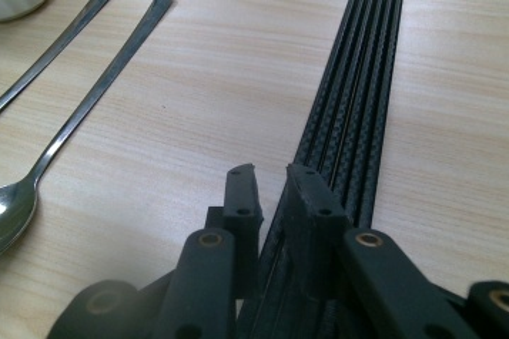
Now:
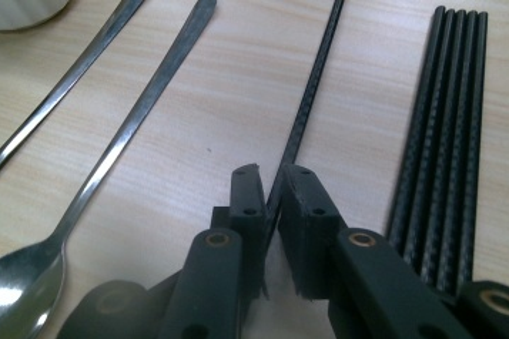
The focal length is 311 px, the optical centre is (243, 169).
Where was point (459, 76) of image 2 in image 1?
[378, 40]
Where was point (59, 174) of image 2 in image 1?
[34, 131]
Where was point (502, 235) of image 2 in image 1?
[408, 160]
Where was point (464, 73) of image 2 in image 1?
[381, 38]
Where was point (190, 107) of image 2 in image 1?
[149, 75]
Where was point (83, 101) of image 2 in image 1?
[58, 75]
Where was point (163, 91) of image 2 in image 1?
[126, 64]
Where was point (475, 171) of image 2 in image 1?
[386, 111]
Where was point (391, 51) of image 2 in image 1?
[322, 25]
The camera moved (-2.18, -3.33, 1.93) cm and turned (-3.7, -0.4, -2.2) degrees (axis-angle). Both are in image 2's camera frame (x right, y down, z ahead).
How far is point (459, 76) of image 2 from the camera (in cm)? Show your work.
In image 1: (378, 40)
Lens distortion: small
Corrected for the turn = (378, 40) rotated by (3.7, 0.4, 2.2) degrees = (390, 21)
Shift in x = 390 - 459 = -69 px
Pixels from centre = 390 - 243 = 147 px
Depth = (focal length * move right - pixels from centre * move ahead) / shift = (311 * (-2.18) - 147 * 1.93) / (-69) = (-677.98 - 283.71) / (-69) = -961.69 / (-69) = 13.9 cm
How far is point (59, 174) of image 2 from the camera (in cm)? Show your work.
In image 1: (34, 131)
Lens distortion: small
Corrected for the turn = (34, 131) rotated by (3.7, 0.4, 2.2) degrees = (37, 103)
Shift in y = 103 - 174 = -71 px
Pixels from centre = 103 - 169 = -66 px
Depth = (focal length * move down - pixels from centre * move ahead) / shift = (311 * (-3.33) - (-66) * 1.93) / (-71) = (-1035.63 - (-127.38)) / (-71) = -908.25 / (-71) = 12.8 cm
